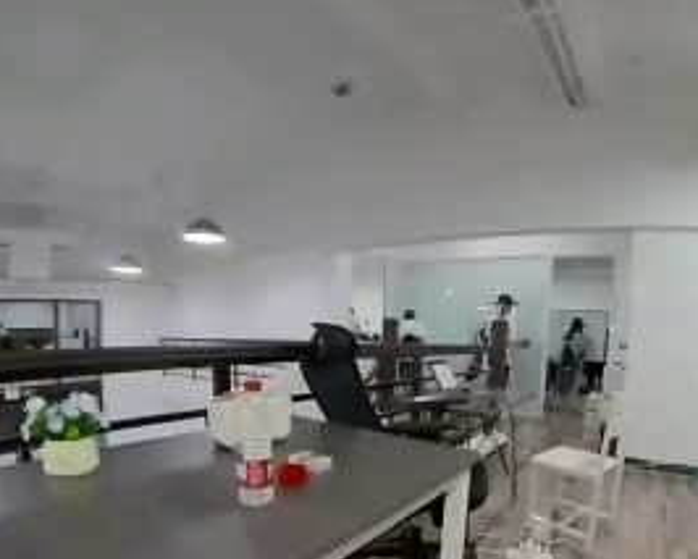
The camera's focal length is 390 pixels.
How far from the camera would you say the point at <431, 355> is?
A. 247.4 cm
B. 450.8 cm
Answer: A
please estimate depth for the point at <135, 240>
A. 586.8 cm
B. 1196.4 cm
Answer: A
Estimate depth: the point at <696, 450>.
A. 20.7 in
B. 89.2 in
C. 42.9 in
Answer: B
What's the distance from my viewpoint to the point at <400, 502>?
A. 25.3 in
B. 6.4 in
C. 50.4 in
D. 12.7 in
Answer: A
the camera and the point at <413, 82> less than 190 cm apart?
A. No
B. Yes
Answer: A
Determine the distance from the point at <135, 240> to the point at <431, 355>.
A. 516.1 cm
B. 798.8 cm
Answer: A
